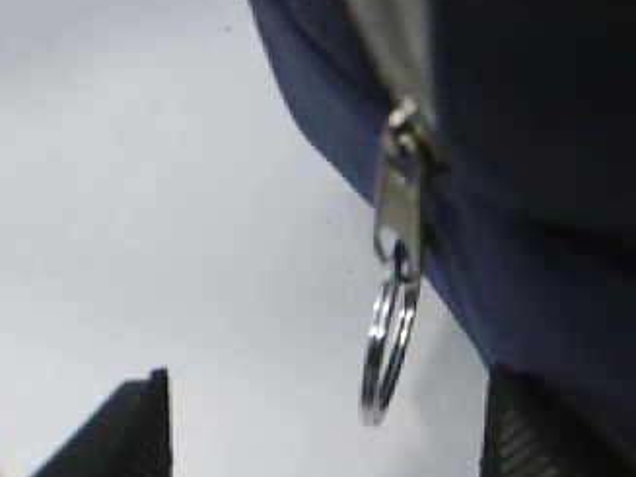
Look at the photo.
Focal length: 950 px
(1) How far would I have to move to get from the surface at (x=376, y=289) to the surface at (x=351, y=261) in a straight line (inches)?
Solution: approx. 0.4 inches
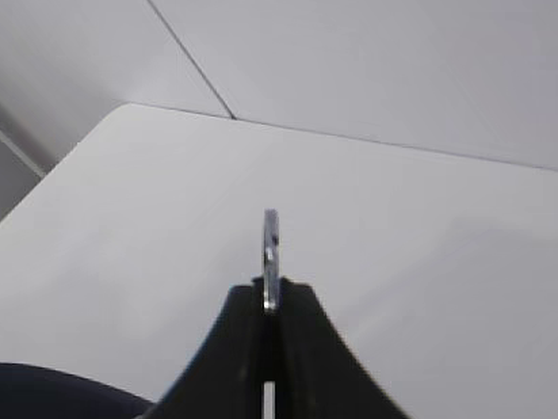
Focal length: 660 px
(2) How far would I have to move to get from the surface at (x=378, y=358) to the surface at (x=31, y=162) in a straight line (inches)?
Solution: approx. 43.3 inches
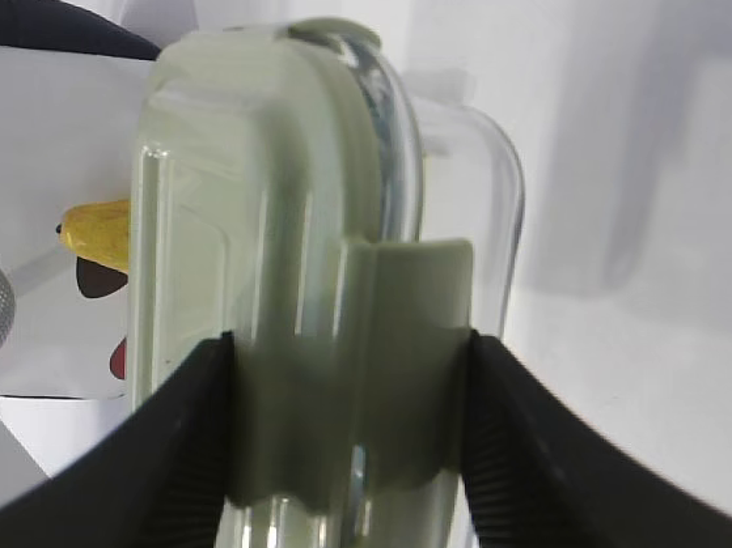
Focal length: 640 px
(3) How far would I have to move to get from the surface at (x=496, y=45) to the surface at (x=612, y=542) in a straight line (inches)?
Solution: approx. 8.5 inches
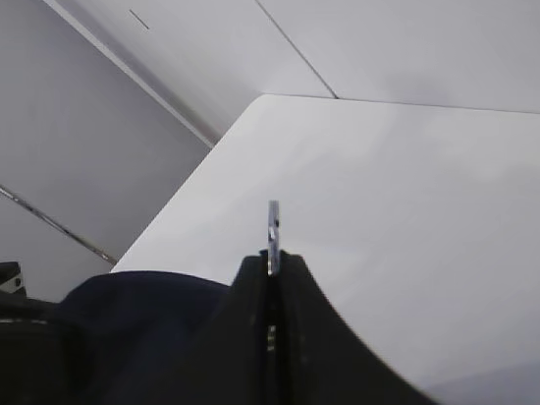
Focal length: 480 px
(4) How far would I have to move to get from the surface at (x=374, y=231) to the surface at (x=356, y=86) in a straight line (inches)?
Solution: approx. 7.6 inches
